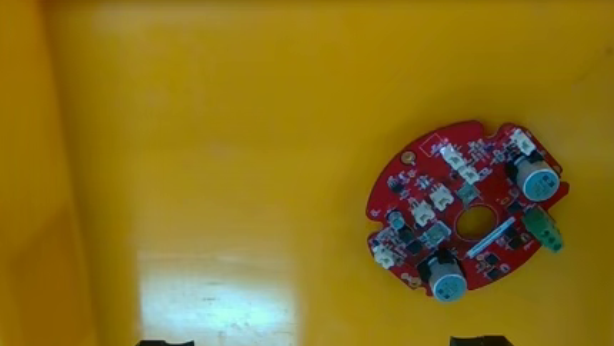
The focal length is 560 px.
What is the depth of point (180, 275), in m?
0.28
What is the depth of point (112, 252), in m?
0.28
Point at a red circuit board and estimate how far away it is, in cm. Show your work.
Position in the image: (420, 179)
Edges: (395, 274), (533, 135)
Size in pixels = √((533 − 395)² + (274 − 135)²) = 196 px
Actual size ≈ 9.1 cm
Distance from the camera = focal length × actual size ÷ size in pixels = 560 × 9.1 ÷ 196 = 26.0 cm
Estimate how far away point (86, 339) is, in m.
0.28
